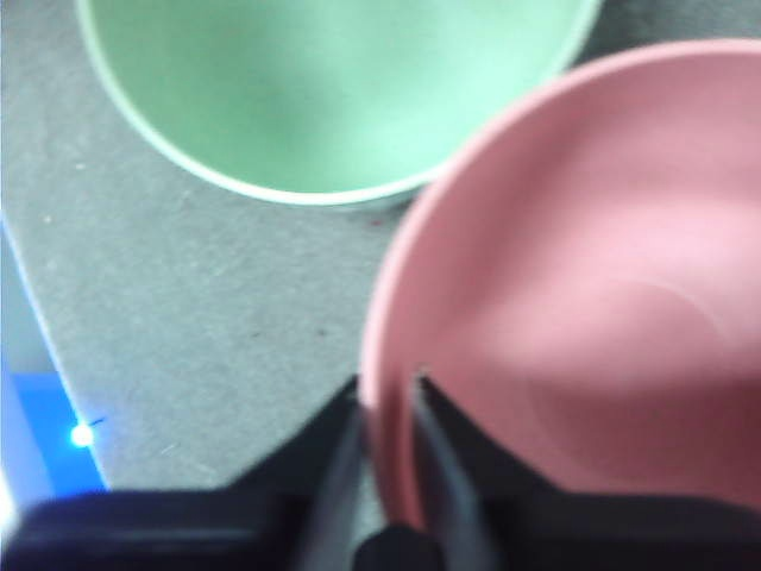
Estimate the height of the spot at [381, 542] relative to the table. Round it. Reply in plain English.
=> Relative to the table, the height of the spot at [381, 542] is 4 inches.
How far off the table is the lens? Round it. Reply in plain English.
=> The lens's height over the table is 8 inches.
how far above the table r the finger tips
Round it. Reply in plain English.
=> The fingertips are 3 inches off the table.
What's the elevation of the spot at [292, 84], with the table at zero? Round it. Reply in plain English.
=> Measured up from the table, the spot at [292, 84] is at 0 inches.
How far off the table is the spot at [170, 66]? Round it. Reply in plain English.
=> The spot at [170, 66] is 1 inch above the table.
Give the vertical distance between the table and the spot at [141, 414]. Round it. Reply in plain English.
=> Measured up from the table, the spot at [141, 414] is at 0 inches.
